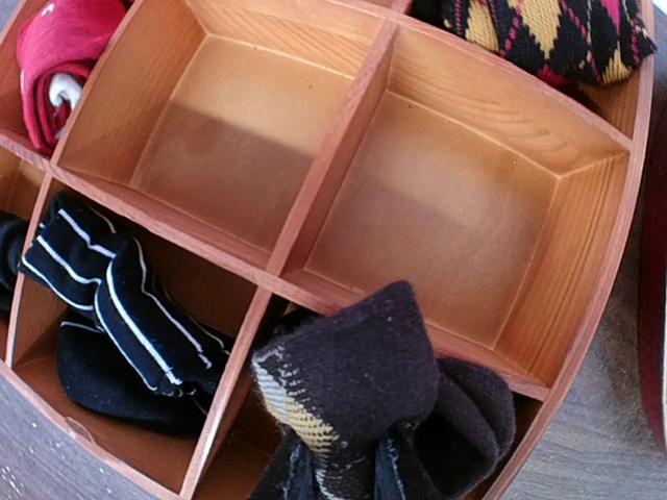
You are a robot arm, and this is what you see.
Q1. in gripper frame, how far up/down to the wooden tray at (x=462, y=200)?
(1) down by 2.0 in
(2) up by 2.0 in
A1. (2)

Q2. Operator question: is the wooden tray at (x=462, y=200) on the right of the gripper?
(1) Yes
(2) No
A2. (1)

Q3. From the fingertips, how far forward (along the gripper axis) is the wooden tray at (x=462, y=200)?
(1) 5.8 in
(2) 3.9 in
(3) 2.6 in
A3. (3)

